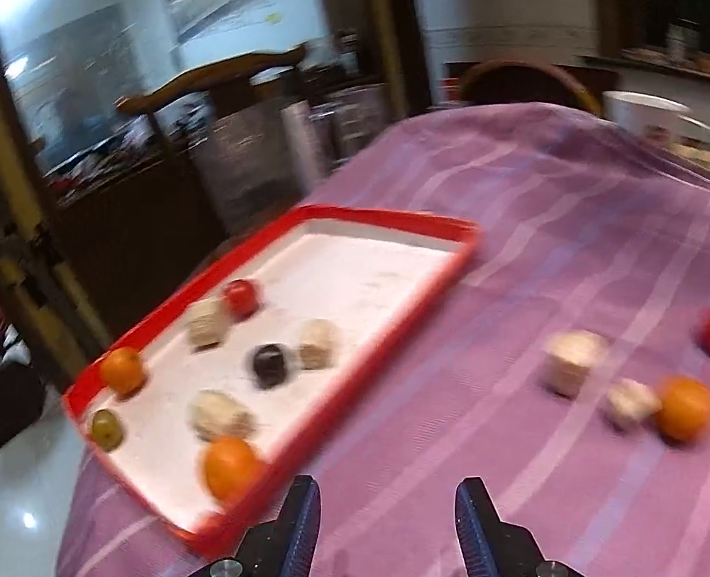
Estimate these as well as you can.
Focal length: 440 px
In camera coordinates, point x=665, y=123 has a depth of 39.8 cm.
The z-distance from the camera to point x=28, y=212 is 96.9 cm.
The camera is separated from point x=481, y=435 by 20.5 cm.
